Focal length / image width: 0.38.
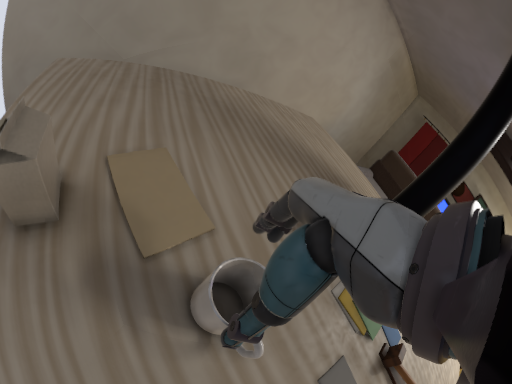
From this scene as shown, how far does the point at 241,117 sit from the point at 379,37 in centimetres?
253.1

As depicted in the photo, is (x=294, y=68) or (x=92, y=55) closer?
(x=92, y=55)

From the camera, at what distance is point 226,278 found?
26.5 centimetres

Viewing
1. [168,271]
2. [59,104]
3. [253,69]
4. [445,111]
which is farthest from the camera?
[445,111]

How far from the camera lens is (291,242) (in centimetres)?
9.9

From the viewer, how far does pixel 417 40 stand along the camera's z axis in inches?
55.77

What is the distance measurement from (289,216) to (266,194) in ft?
1.006

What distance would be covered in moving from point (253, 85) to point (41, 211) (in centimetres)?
192.6

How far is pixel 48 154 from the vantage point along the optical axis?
5.92 inches

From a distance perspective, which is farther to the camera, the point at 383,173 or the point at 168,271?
the point at 383,173

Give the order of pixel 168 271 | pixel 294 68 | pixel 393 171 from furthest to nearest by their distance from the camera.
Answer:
pixel 393 171 → pixel 294 68 → pixel 168 271

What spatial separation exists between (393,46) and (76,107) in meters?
3.433

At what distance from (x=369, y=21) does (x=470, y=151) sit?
2056 millimetres

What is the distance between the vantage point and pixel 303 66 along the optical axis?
1738 mm

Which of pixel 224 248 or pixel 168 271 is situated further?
pixel 224 248

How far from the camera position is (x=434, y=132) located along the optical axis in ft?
9.470

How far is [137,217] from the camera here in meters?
0.270

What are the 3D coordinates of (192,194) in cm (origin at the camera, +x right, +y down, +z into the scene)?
(-12.2, 0.5, 36.2)

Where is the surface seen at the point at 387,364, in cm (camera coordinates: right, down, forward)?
(33.2, 43.6, 27.5)

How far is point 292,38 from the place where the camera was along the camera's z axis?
1.412 meters

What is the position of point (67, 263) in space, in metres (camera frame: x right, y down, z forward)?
(-0.255, 0.097, 0.165)

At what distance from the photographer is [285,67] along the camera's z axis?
66.09 inches

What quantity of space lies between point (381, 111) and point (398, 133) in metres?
1.154
